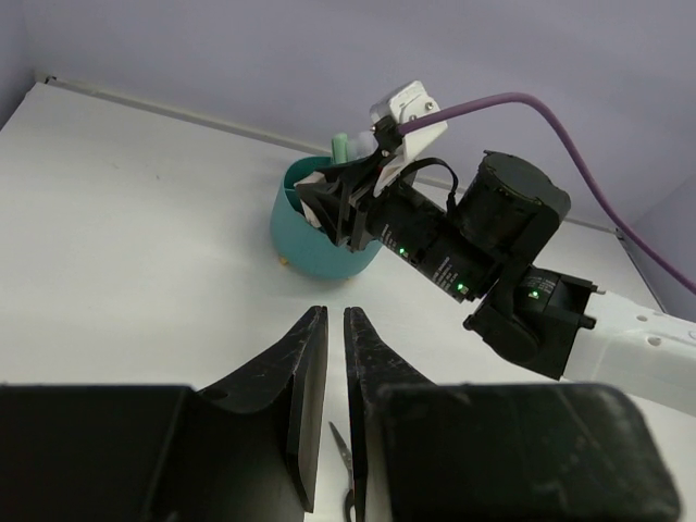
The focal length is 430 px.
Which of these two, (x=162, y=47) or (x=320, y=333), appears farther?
(x=162, y=47)

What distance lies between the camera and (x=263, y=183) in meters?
0.62

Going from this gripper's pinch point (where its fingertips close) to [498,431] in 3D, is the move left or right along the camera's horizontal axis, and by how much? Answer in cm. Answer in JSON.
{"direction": "right", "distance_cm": 1.7}

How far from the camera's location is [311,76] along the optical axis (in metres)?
0.65

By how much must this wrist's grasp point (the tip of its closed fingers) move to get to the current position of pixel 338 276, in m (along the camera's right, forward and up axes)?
(-0.009, 0.375, 0.004)

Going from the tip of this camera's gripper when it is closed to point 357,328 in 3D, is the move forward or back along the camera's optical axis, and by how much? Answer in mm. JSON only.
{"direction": "back", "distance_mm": 31}

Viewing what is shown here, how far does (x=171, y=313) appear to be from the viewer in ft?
1.46

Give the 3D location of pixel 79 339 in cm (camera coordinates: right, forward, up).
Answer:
(-25.4, 39.5, -6.8)

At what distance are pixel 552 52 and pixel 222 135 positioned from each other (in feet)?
1.72

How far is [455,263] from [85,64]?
61.9cm

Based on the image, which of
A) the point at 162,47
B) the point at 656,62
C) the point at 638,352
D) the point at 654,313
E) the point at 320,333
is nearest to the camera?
the point at 320,333

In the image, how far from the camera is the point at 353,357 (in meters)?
0.10

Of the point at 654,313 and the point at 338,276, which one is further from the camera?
the point at 338,276

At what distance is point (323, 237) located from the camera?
0.47 meters

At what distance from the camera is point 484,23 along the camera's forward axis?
609mm

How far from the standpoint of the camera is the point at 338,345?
49.9 centimetres

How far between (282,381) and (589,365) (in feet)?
0.98

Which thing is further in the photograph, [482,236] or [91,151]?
[91,151]

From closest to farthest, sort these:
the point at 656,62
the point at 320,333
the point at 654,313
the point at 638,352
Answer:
the point at 320,333 < the point at 638,352 < the point at 654,313 < the point at 656,62

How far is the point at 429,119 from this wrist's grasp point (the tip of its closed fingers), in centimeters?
20.7

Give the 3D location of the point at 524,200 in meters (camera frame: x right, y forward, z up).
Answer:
(0.118, 0.288, 0.045)

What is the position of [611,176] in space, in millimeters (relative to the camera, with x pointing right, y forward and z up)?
(530, 857, 184)

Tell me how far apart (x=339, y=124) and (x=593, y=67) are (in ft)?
1.37

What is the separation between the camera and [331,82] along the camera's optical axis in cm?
66.3

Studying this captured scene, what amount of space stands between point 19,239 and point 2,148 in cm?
14.2

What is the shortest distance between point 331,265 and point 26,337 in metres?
0.30

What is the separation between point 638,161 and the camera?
0.83 meters
